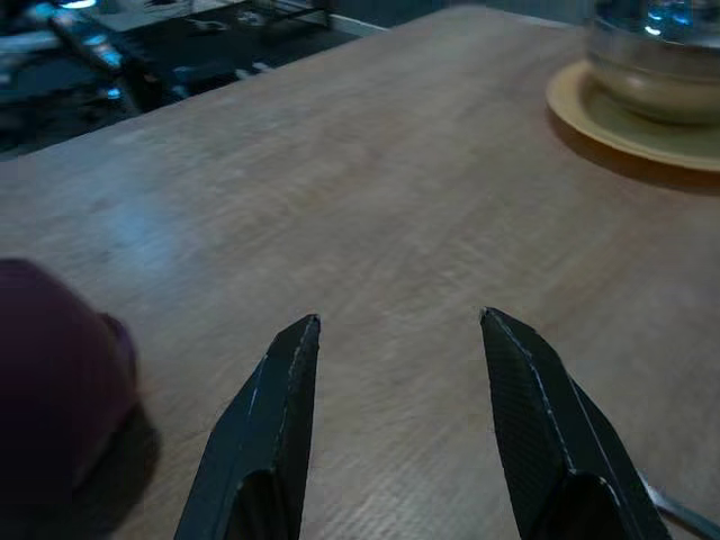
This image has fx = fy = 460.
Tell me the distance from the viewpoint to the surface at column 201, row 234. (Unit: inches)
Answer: About 10.3 inches
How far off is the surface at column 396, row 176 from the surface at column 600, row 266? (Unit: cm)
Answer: About 13.2 centimeters
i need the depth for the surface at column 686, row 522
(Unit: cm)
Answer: About 14.2 centimeters
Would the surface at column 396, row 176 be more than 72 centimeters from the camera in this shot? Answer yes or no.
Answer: No
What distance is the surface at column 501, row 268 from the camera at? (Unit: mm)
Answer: About 230 millimeters
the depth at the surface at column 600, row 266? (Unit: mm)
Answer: About 226 millimeters
